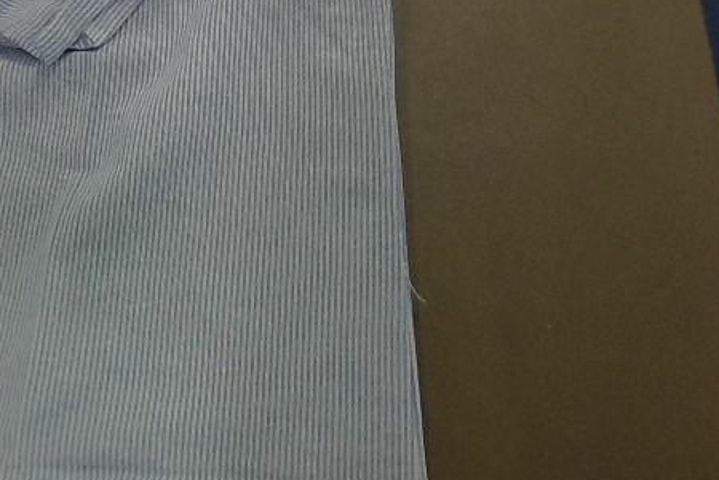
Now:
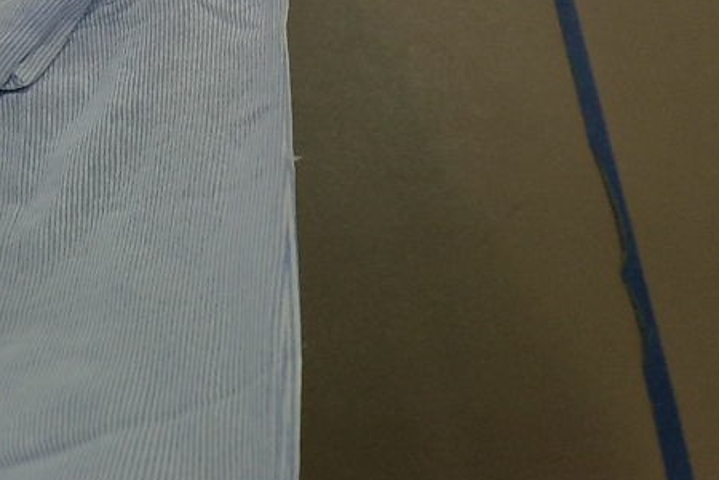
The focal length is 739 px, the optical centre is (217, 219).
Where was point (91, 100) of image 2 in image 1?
[164, 69]
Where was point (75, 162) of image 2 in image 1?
[143, 135]
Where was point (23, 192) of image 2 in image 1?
[86, 162]
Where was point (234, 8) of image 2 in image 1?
out of view
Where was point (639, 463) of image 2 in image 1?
out of view
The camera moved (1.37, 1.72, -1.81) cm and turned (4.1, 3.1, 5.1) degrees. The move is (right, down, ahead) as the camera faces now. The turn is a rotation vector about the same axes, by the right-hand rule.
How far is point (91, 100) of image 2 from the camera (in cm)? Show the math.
Match in image 1: (164, 69)
Lens distortion: small
Without the rotation = (164, 69) rotated by (-4.1, -3.1, -5.1) degrees = (114, 130)
Disparity in y = 130 - 100 = 30 px
Pixels from centre = 130 - 219 = -89 px
Depth = (focal length * move down - pixels from centre * move ahead) / disparity = (739 * 1.72 - (-89) * (-1.81)) / 30 = (1271.08 - 161.09) / 30 = 1109.99 / 30 = 37.0 cm
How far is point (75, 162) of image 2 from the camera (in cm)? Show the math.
Match in image 1: (143, 135)
Lens distortion: small
Without the rotation = (143, 135) rotated by (-4.1, -3.1, -5.1) degrees = (98, 196)
Disparity in y = 196 - 162 = 34 px
Pixels from centre = 196 - 219 = -23 px
Depth = (focal length * move down - pixels from centre * move ahead) / disparity = (739 * 1.72 - (-23) * (-1.81)) / 34 = (1271.08 - 41.63) / 34 = 1229.45 / 34 = 36.2 cm
